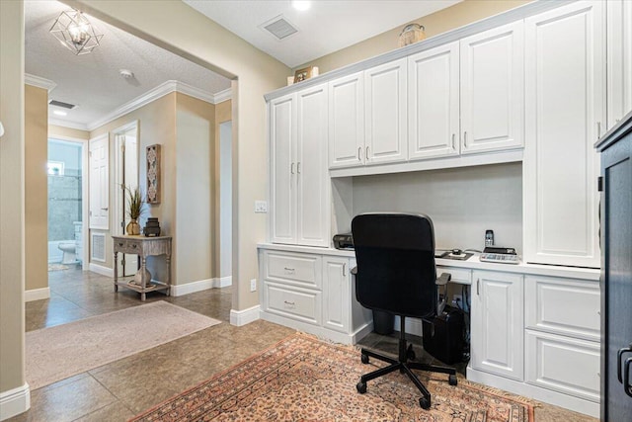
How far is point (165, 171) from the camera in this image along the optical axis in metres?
4.34

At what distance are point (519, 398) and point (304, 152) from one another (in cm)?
250

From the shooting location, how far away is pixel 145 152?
15.3 ft

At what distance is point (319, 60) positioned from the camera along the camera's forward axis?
134 inches

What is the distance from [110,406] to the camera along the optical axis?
175 cm

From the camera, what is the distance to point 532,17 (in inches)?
75.7

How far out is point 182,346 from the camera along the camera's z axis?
2561 millimetres

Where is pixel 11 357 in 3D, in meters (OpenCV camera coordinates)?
(-1.69, 0.81, 1.66)

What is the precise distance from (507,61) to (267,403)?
2.67 metres

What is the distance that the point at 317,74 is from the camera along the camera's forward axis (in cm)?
313

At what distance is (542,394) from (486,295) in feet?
2.00

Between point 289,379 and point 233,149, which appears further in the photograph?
point 233,149

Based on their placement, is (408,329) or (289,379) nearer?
(289,379)

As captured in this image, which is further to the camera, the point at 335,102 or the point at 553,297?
the point at 335,102

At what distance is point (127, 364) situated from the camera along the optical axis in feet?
7.39

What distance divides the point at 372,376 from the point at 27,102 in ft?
17.1

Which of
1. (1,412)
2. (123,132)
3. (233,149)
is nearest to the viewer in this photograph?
(1,412)

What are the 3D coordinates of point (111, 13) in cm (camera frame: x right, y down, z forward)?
(-140, -135, 205)

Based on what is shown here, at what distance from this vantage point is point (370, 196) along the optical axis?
3045mm

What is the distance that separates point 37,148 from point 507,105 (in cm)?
548

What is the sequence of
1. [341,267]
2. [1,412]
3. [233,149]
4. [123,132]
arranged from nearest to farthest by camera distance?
[1,412], [341,267], [233,149], [123,132]

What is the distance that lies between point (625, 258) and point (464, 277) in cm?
136

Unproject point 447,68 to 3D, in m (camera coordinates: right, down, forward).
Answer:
(0.99, -1.07, 2.24)
